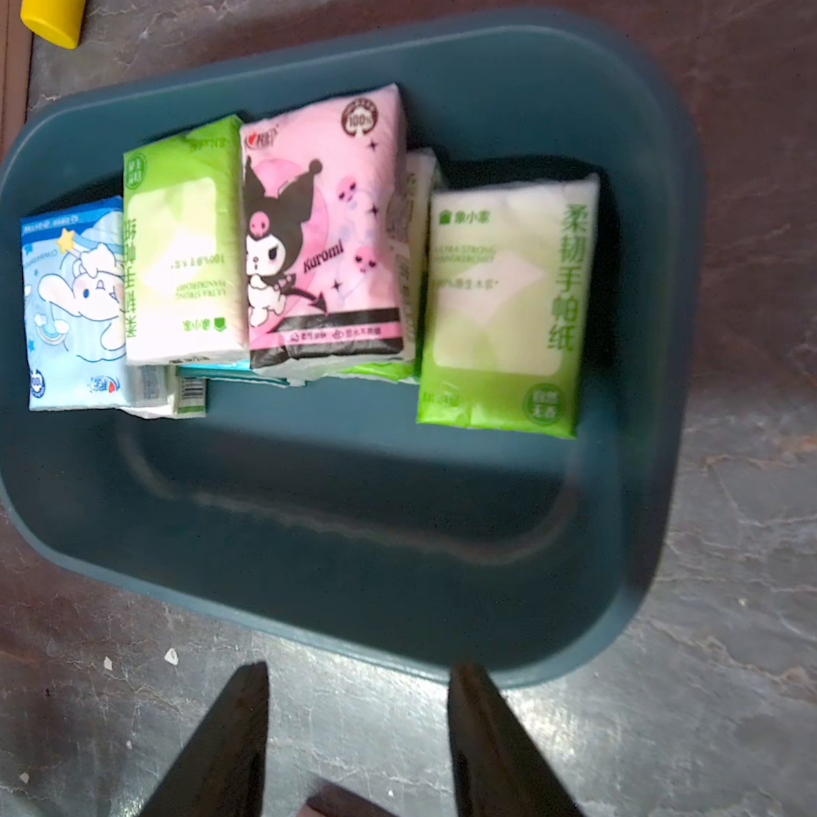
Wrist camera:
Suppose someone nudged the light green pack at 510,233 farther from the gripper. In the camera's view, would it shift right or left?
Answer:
Right.
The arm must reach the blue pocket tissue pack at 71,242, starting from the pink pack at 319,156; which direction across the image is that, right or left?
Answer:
Left.
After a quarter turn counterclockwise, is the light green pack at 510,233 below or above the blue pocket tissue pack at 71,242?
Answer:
Above.
